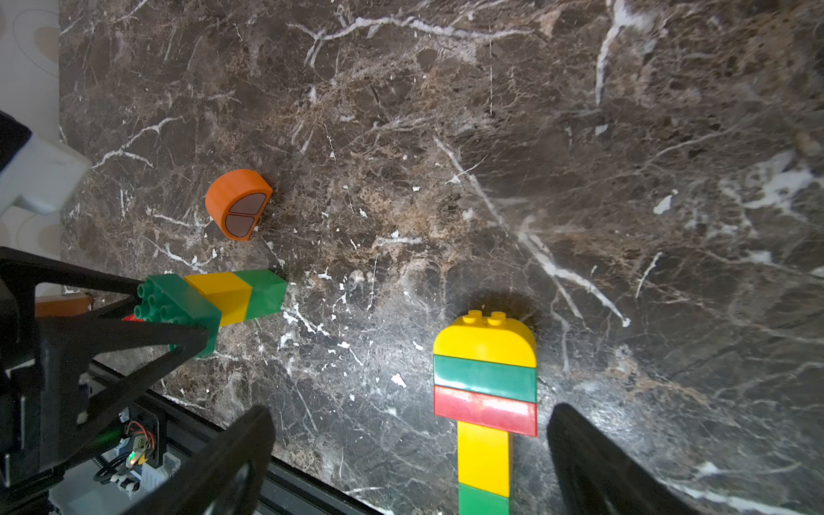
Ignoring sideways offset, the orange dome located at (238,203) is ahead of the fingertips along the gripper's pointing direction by 7.9 in.
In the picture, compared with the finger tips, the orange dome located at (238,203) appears higher.
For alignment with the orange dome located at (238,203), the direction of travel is left.
